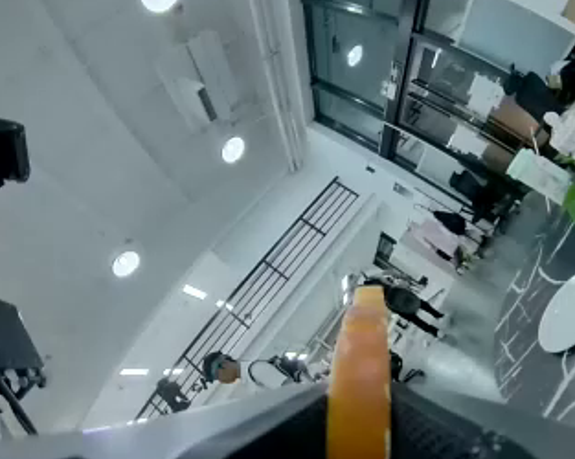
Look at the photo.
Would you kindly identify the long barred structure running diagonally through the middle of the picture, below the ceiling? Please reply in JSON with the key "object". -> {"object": "railing"}
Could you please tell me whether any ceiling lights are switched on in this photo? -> Yes, several are on.
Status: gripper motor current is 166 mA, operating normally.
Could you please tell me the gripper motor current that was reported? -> The reported gripper motor current is 166 mA.
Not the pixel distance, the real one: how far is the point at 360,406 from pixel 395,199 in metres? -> 5.59 m.
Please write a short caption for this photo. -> Tilted view of a bright indoor workspace
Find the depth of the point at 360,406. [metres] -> 0.08 m.
